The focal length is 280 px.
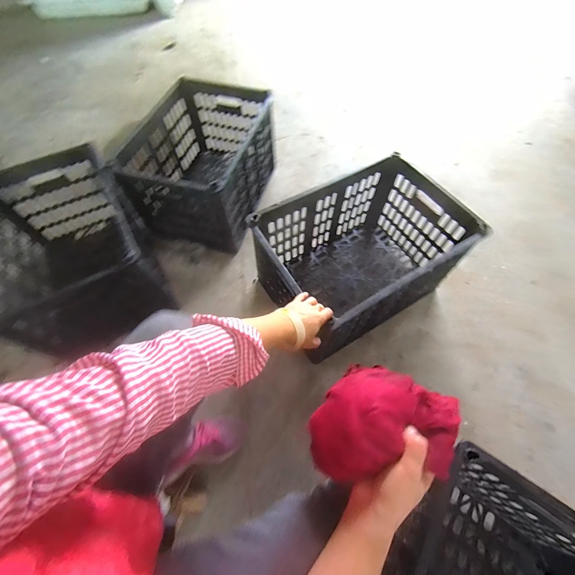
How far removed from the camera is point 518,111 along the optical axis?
1.407 metres

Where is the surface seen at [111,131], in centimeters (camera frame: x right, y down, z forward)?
(-86.2, -76.5, 139.2)

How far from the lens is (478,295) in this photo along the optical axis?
2.937ft

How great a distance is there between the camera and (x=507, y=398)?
748 millimetres

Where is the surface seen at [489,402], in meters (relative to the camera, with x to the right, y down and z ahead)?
(0.531, 0.301, 0.748)

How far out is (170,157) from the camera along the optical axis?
104.6 centimetres

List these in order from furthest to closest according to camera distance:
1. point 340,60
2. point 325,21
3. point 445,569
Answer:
point 325,21 > point 340,60 > point 445,569

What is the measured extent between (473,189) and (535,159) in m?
0.348

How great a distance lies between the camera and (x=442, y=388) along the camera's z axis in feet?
2.546

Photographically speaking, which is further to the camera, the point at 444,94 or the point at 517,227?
the point at 444,94

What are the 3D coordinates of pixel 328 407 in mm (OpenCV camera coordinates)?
(49, 143, 339)

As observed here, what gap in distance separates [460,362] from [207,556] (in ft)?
2.422

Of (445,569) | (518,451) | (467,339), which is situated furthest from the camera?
(467,339)

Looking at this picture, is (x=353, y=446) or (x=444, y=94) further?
(x=444, y=94)

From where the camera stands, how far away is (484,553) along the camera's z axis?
0.587 metres

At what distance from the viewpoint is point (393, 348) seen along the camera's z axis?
830 mm

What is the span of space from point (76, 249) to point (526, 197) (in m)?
1.700

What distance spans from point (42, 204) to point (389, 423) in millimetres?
1148

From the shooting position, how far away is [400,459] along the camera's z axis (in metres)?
0.300

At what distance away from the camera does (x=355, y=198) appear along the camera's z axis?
86.5cm

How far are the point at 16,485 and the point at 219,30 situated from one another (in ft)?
8.000

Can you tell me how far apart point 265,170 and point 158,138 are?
0.378m
